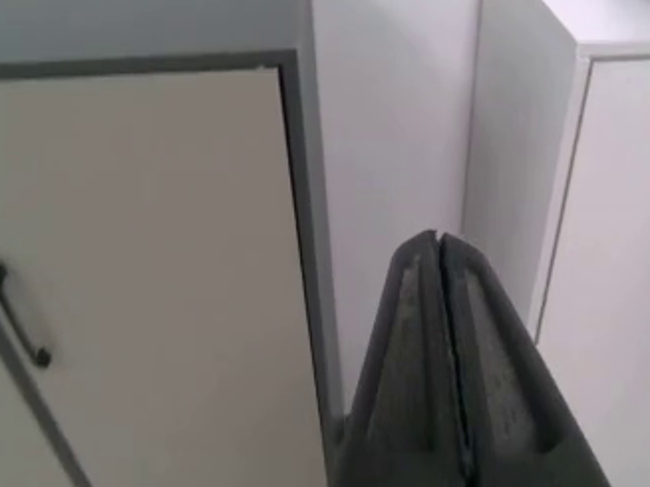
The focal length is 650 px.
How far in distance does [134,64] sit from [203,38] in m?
0.038

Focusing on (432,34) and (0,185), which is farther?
(432,34)

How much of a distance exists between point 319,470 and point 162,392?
5.59 inches

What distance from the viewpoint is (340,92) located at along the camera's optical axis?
559 millimetres

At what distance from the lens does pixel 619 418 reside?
1.547 feet

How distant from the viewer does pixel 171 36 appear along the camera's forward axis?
0.356 metres

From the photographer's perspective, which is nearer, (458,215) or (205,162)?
(205,162)

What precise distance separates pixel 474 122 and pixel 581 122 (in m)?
0.215

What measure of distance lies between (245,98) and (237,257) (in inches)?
3.90

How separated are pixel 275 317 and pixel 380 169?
0.224 metres

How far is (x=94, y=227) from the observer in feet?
1.262

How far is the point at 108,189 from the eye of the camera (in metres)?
0.371

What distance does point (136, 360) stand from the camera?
44.4 centimetres

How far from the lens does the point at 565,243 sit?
0.387m

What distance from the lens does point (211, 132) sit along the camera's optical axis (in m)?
0.352

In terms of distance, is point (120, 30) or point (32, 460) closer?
point (120, 30)

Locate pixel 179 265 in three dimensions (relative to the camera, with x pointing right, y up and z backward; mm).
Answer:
(-86, -13, -399)

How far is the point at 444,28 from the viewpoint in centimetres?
52.6

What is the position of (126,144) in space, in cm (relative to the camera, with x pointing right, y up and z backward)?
(-10.3, 5.2, -35.6)

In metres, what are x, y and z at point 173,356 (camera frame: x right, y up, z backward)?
(-0.099, -0.076, -0.441)

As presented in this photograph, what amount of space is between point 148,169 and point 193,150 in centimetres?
2.8
